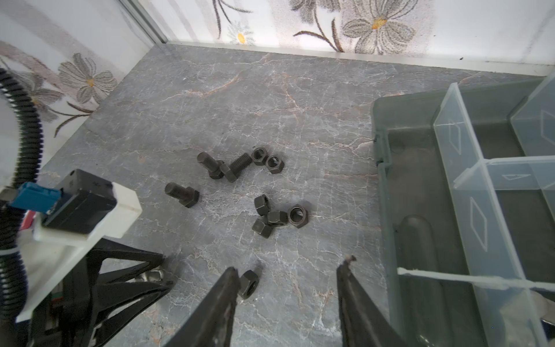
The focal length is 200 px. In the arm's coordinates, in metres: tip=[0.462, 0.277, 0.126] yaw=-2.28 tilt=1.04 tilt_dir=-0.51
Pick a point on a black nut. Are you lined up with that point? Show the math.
Black nut: at (249, 285)
Going straight down, the gripper lands at: (319, 284)
Error right in the image ≈ -0.064 m
Error up in the image ≈ -0.001 m
Image right, in the arm's axes = (cos(yaw), sin(yaw)) = (cos(-2.28), sin(-2.28)) = (-0.651, -0.759)
Image up, in the arm's axes = (-sin(yaw), cos(yaw)) = (0.759, -0.651)
Move = error right * image right + error up * image up = -0.064 * (-0.651, -0.759) + (-0.001) * (0.759, -0.651) = (0.041, 0.049) m
Goal = tip + move = (0.462, 0.277) + (0.041, 0.049) = (0.503, 0.326) m
Distance to move = sqrt(0.041^2 + 0.049^2) = 0.064 m
Lined up (within 0.02 m)? 0.064 >= 0.02, so no
